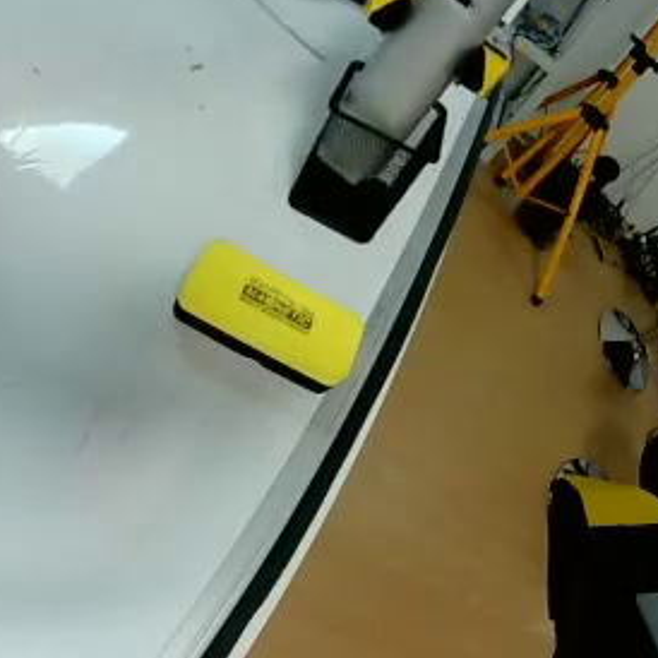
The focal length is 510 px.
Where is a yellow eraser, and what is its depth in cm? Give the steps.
Pixel: (238, 301)
Opposite edges: (188, 272), (352, 362)
Span in pixels = √((352 − 188)² + (362 − 272)²) = 187 px
Real span ≈ 11.0 cm
Distance = focal length × real span / span in pixels = 510 × 11.0 / 187 = 30.0 cm
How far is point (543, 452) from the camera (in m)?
1.301
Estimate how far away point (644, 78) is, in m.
1.722
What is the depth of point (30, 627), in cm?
18.2
